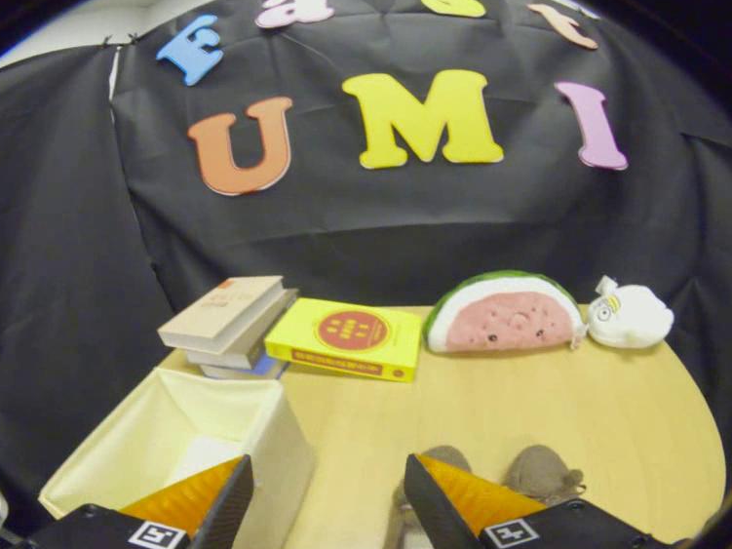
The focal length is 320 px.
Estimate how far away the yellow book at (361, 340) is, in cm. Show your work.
True size: about 27.0 cm
Edges: (273, 327), (420, 349)
Size in the image = sqrt((420 - 273)^2 + (349 - 327)^2) = 149 px
Distance from the camera = focal length * true size / size in the image = 320 * 27.0 / 149 = 58.0 cm
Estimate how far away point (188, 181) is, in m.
0.829
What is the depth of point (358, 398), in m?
0.481
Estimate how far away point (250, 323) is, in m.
0.598
